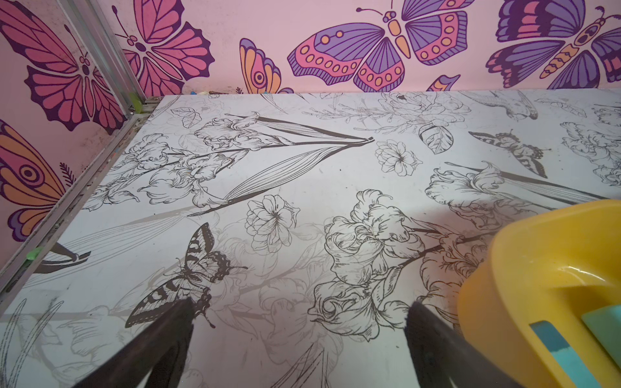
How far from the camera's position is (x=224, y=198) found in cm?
24.3

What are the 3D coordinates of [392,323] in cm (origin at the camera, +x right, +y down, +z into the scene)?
(6.6, 9.5, 16.5)

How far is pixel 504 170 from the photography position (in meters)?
0.263

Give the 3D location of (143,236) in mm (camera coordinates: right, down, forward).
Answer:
(-161, 43, 216)

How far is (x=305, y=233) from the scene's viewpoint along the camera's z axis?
0.213 meters

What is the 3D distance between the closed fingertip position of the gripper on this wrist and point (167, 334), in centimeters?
5.2

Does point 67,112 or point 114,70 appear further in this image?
point 114,70

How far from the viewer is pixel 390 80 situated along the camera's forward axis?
39.6 cm

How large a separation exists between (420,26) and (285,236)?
37.6 cm

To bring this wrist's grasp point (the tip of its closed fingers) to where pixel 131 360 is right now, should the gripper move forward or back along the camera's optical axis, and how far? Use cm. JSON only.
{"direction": "back", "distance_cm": 3.2}

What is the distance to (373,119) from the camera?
334mm

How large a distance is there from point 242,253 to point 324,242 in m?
0.078

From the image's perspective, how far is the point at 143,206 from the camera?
9.41 inches

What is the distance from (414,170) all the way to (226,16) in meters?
0.360

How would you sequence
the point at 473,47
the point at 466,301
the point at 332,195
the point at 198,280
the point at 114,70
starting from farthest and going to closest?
1. the point at 114,70
2. the point at 473,47
3. the point at 332,195
4. the point at 198,280
5. the point at 466,301

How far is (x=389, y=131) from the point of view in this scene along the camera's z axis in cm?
31.4

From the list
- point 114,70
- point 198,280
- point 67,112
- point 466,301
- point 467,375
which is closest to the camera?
point 467,375

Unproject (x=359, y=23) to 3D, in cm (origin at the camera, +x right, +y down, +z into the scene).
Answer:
(8.6, -24.9, 34.4)

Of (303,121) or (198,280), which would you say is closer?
(198,280)

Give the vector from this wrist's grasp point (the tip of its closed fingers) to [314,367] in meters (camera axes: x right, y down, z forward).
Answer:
(0.006, 0.064, 0.055)

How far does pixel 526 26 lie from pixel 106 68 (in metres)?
0.708

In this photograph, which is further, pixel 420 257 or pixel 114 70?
pixel 114 70

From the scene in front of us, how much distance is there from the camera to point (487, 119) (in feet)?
1.082

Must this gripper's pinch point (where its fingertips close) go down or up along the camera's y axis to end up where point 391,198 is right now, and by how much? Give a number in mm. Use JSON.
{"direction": "up", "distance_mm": 43}

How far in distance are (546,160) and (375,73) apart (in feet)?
0.874

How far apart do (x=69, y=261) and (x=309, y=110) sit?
32.9cm

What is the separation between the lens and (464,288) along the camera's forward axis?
0.161 metres
